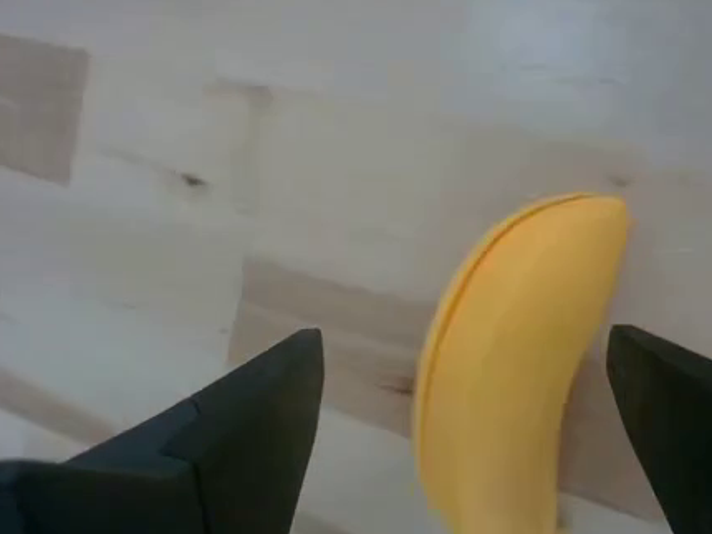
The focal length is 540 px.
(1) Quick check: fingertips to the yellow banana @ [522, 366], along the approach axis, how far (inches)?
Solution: That'd be 0.3 inches.
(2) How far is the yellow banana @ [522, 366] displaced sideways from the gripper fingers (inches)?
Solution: Should be 0.5 inches right.
